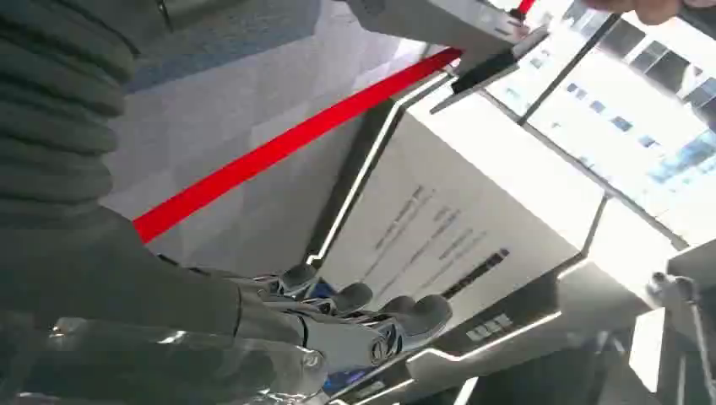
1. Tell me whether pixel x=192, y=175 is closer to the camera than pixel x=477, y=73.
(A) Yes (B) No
B
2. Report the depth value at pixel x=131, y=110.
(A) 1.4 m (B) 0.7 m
A
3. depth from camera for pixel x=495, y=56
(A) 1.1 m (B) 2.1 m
A
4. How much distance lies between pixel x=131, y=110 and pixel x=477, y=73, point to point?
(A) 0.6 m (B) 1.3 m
B
